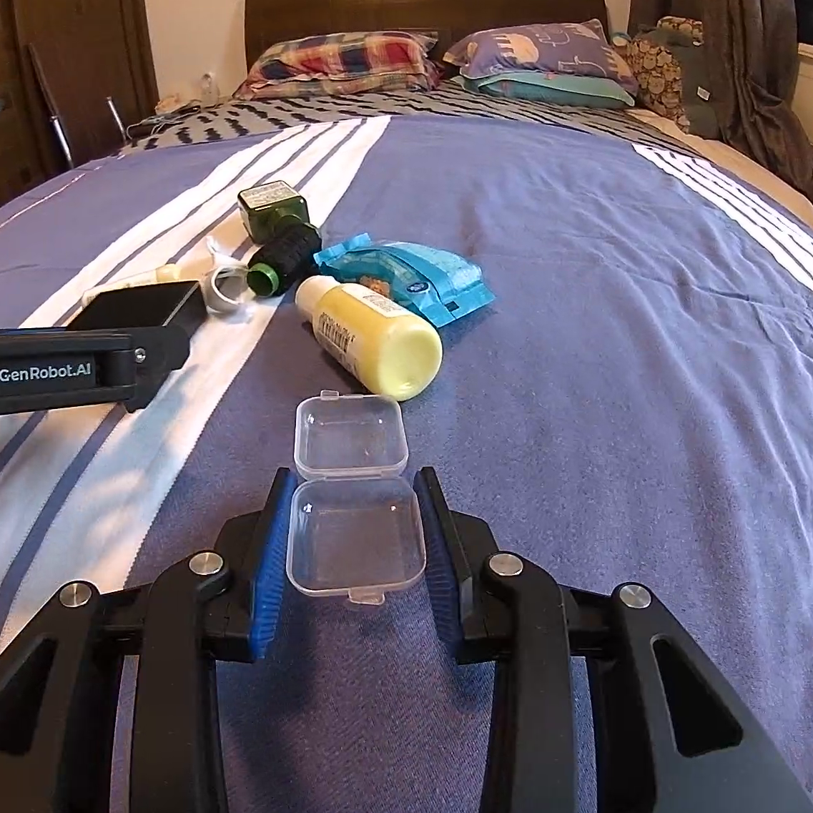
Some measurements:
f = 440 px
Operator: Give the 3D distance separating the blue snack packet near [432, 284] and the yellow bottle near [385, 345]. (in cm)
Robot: 5.4
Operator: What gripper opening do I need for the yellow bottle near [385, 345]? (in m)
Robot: 0.030
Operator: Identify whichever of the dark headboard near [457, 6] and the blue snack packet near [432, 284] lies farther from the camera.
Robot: dark headboard
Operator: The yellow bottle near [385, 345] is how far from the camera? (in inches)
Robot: 5.7
